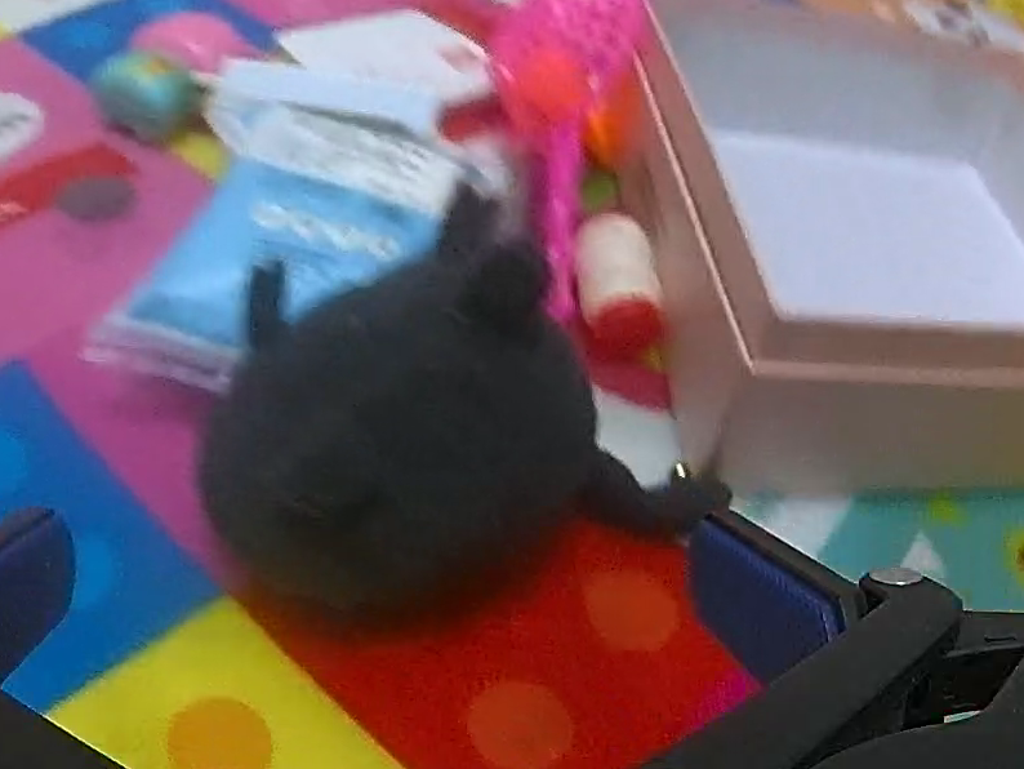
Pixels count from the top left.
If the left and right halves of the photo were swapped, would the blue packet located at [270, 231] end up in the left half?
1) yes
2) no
2
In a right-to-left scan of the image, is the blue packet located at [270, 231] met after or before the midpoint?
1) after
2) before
1
